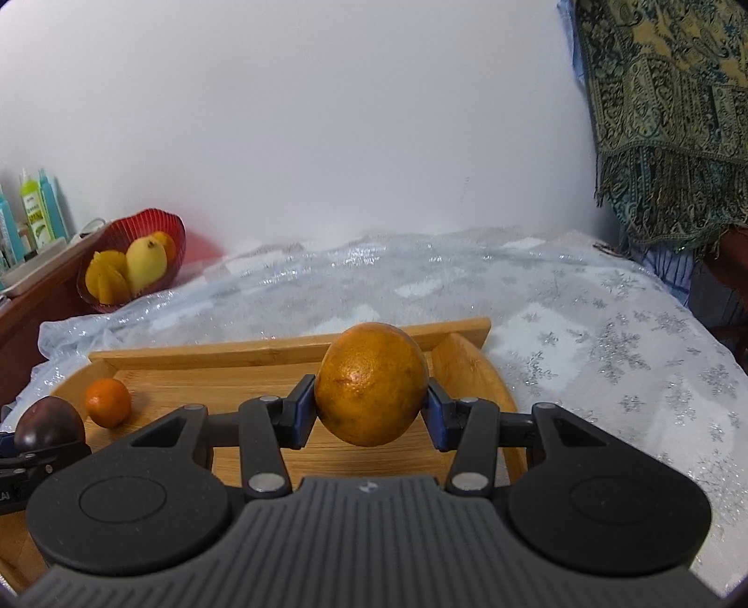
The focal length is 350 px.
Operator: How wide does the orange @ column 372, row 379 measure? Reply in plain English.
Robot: The span of the orange @ column 372, row 379 from edge to edge is 3.8 cm.
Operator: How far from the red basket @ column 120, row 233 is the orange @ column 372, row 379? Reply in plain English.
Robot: distance from the orange @ column 372, row 379 to the red basket @ column 120, row 233 is roughly 63.2 cm
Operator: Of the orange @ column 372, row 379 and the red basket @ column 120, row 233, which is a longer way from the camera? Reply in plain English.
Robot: Between the orange @ column 372, row 379 and the red basket @ column 120, row 233, the more distant from the lens is the red basket.
